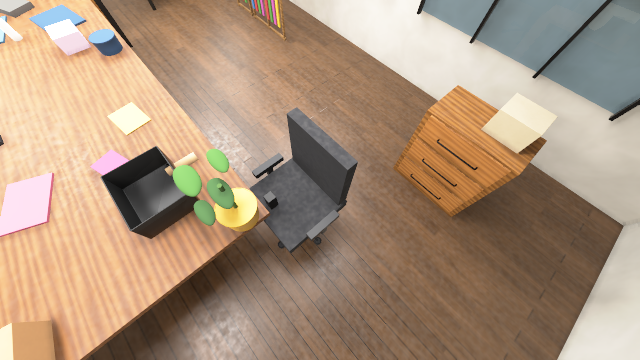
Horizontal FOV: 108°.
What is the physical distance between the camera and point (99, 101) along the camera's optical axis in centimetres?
208.8

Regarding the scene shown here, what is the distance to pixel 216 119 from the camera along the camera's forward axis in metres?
3.042

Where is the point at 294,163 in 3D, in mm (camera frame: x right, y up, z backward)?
(-224, 145, -2088)

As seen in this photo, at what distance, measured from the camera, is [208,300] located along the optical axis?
2.101 meters

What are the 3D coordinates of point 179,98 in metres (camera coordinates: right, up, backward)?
(-1.884, 1.093, -3.189)

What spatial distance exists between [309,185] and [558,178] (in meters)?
2.936

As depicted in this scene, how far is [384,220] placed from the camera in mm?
2488

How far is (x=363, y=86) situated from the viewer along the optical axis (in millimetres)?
3398

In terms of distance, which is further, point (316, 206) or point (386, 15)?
point (386, 15)

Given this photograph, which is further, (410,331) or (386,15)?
(386,15)

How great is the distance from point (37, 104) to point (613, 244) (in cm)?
562.1

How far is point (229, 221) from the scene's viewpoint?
1.445 meters

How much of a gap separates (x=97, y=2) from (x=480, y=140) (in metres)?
4.742

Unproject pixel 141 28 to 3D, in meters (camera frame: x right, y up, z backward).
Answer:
(-2.901, 2.462, -3.865)

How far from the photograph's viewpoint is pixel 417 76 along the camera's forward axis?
332.8 cm

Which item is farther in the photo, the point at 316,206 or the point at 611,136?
the point at 611,136

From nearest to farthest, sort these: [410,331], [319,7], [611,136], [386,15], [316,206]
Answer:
1. [316,206]
2. [410,331]
3. [611,136]
4. [386,15]
5. [319,7]

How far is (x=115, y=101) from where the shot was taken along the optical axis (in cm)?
209.4

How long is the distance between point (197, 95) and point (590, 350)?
4.688 meters

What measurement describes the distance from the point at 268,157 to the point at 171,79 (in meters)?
1.956

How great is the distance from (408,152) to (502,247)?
1345 mm

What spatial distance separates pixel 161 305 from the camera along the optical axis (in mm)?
2073

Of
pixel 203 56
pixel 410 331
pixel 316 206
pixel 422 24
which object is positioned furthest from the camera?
pixel 203 56
